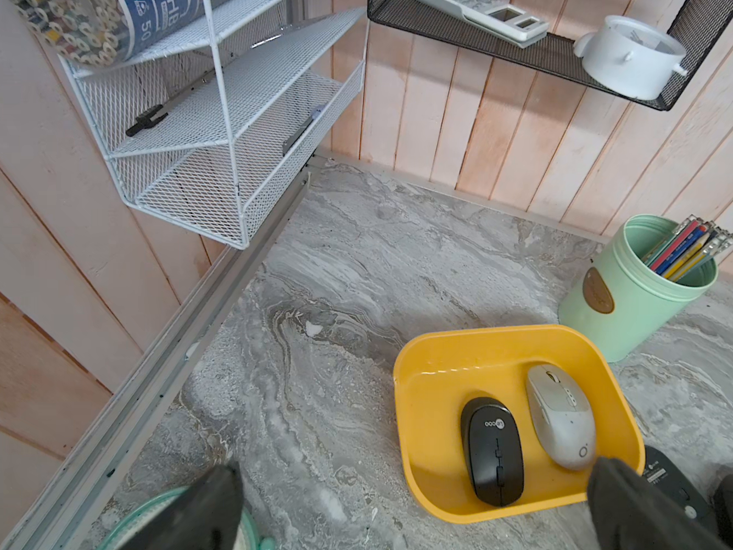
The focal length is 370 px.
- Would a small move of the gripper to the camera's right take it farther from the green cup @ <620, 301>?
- No.
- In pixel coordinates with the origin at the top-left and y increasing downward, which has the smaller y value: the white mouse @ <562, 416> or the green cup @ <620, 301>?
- The green cup.
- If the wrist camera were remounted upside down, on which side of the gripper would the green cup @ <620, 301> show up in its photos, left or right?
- Left.
